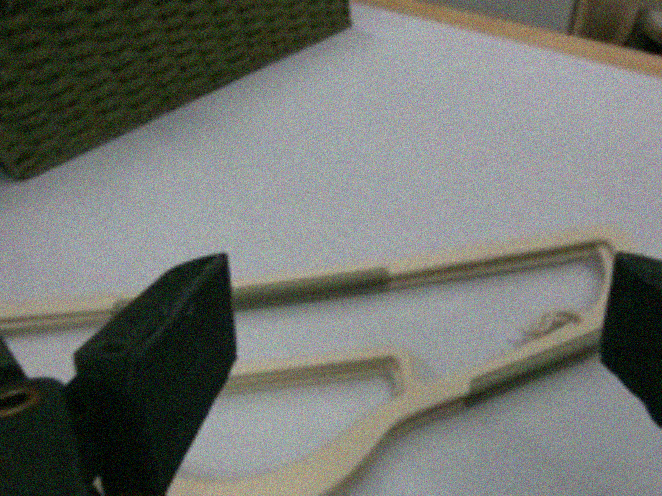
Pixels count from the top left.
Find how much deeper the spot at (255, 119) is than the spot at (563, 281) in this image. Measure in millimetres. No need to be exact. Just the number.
163
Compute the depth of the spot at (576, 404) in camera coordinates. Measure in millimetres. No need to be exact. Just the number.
200
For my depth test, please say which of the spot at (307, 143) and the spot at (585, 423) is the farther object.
spot at (307, 143)
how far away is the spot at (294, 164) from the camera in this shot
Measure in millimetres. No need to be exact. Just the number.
359
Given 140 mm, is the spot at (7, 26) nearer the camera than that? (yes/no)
No.
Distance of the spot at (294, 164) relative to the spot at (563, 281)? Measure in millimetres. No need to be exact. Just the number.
208
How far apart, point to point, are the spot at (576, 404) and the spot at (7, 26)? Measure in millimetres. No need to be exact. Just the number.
420
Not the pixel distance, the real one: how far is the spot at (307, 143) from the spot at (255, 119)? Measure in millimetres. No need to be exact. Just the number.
63
